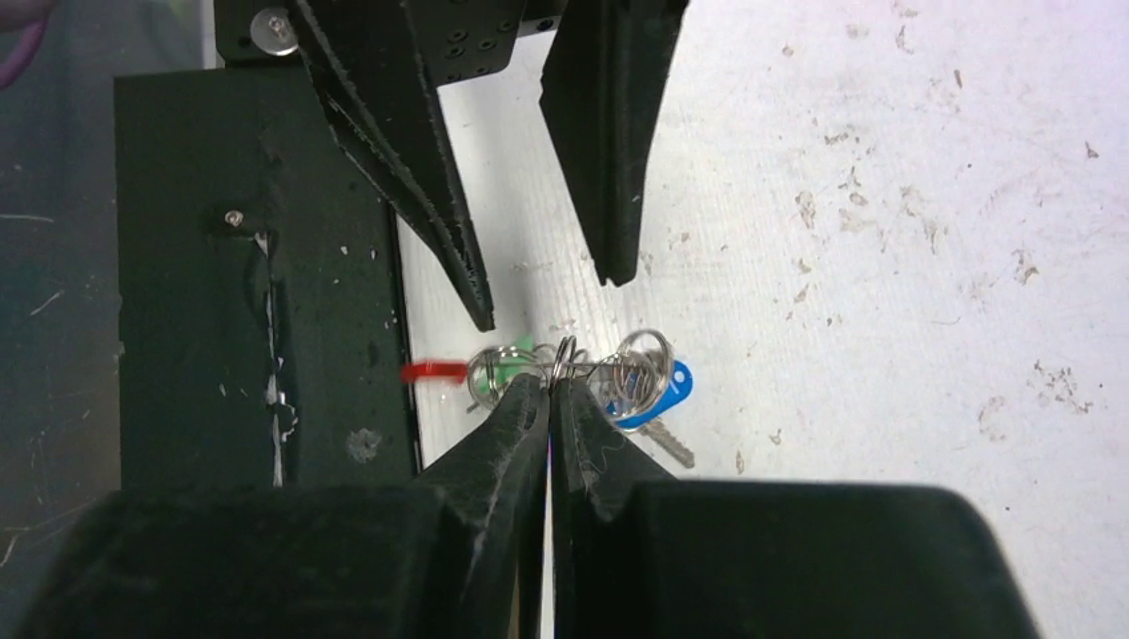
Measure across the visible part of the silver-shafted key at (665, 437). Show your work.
Real size ≈ 3.0 cm
Edges: (647, 423), (694, 460)
Apparent size = √((694 − 647)² + (460 − 423)²) = 60 px
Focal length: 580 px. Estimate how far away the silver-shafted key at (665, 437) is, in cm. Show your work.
Depth = focal length × real size ÷ apparent size = 580 × 3.0 ÷ 60 = 29.0 cm
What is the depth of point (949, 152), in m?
0.34
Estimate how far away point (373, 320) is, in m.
0.29
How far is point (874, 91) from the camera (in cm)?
34.6
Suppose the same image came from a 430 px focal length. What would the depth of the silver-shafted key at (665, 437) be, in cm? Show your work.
Depth = focal length × real size ÷ apparent size = 430 × 3.0 ÷ 60 = 21.5 cm
